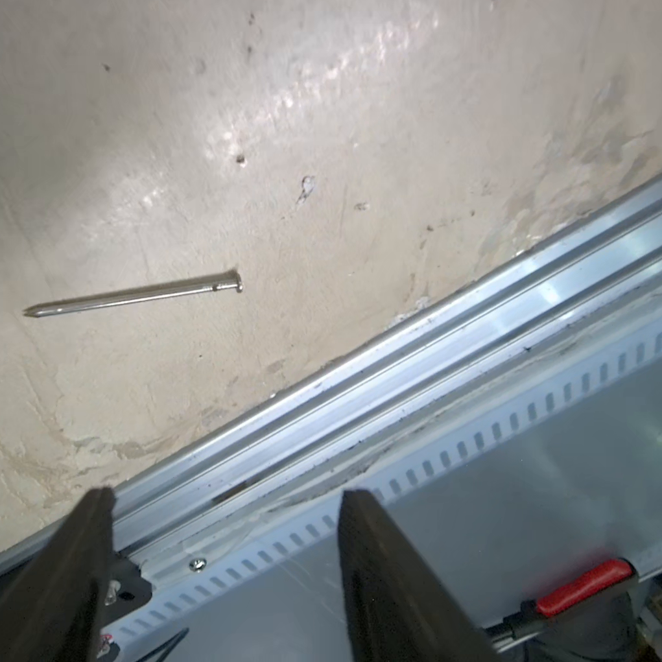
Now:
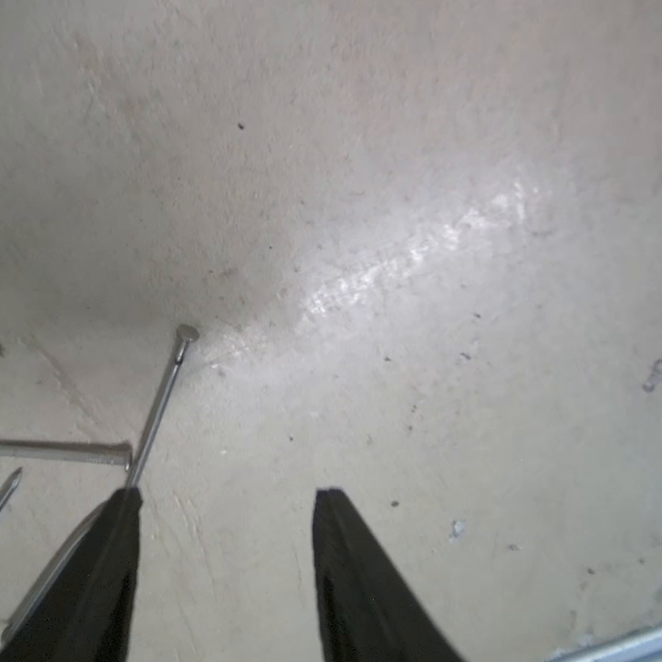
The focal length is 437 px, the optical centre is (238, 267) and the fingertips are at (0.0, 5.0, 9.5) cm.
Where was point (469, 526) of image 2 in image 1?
[318, 184]
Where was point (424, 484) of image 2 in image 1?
[271, 130]
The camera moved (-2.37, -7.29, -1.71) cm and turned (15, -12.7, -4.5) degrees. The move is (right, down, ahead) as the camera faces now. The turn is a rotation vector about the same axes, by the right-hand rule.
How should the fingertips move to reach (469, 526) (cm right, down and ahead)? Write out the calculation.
Same point in image 1: (318, 184)
Lens distortion: small, but non-square pixels can throw off triangulation
Depth by eye ≈ 15.8 cm
Right of the camera ≈ 8.4 cm
Down from the camera ≈ 8.8 cm
Offset = (right, down, depth) − fingertips = (8.4, 8.8, 15.8) − (0.0, 5.0, 9.5) = (8.4, 3.8, 6.3) cm
Between the fingers? no
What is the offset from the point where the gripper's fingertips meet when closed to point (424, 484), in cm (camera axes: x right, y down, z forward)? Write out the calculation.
Same point in image 1: (271, 130)
Lens distortion: small, but non-square pixels can throw off triangulation
Depth by eye ≈ 15.1 cm
Right of the camera ≈ 6.4 cm
Down from the camera ≈ 7.0 cm
Offset = (right, down, depth) − fingertips = (6.4, 7.0, 15.1) − (0.0, 5.0, 9.5) = (6.4, 2.0, 5.6) cm
Between the fingers? no
